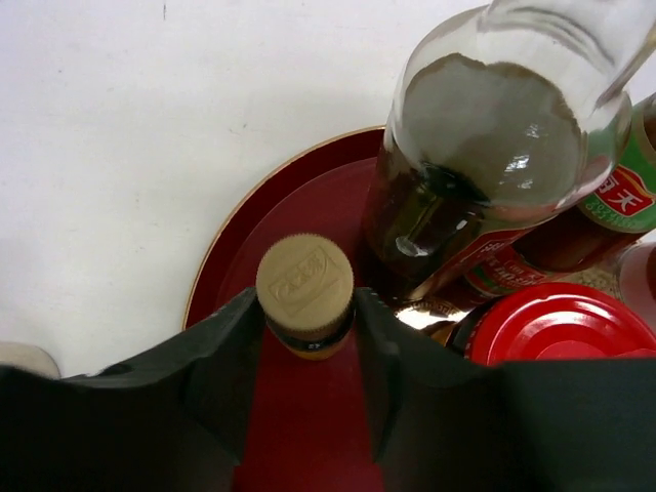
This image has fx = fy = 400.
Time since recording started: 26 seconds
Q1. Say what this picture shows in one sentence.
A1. A dark two-fingered gripper is positioned around a small bottle with a tan cap on a round red tray, next to other bottles and a red-lidded jar.

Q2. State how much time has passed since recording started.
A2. 26 seconds have passed since recording started.

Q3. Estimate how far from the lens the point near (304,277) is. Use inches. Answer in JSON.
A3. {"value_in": 4.4}

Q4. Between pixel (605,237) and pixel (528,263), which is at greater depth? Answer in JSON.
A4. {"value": "pixel (528,263)"}

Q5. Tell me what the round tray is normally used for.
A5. Holding or carrying items

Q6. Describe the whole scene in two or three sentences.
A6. A dark red round tray with a thin gold-coloured rim sits on a white surface. On it are a tan-capped bottle between the gripper's black fingers, a clear glass bottle of dark liquid, and a jar with a shiny red lid. Another bottle with a green and red label is partly visible at the right.

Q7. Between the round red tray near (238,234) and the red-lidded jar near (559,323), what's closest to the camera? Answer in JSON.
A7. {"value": "red-lidded jar"}

